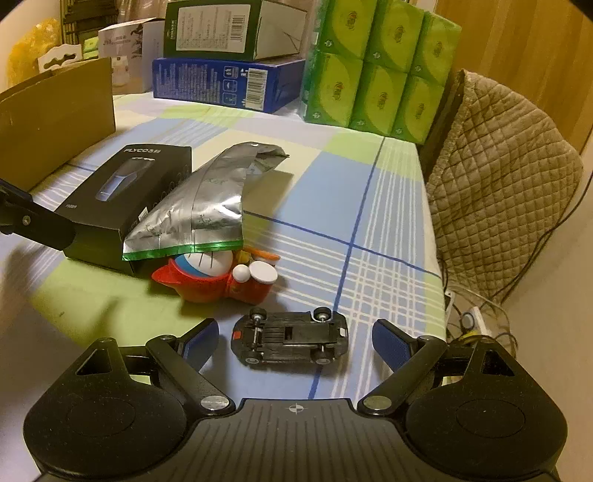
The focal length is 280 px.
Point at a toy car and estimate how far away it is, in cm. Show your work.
Position in the image: (264, 337)
Opposite edges: (232, 336), (347, 336)
Size in pixels = 347 − 232 = 115 px
True size ≈ 6.7 cm
Distance = focal length × true size ÷ size in pixels = 280 × 6.7 ÷ 115 = 16.3 cm
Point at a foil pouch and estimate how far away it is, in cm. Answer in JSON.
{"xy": [200, 215], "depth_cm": 15.4}
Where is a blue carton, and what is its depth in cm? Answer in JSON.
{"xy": [266, 86], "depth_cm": 40.3}
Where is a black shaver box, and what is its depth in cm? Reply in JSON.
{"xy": [128, 186], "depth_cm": 18.3}
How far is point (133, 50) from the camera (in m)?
0.400
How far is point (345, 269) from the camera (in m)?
0.222
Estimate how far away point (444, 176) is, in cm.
51.8
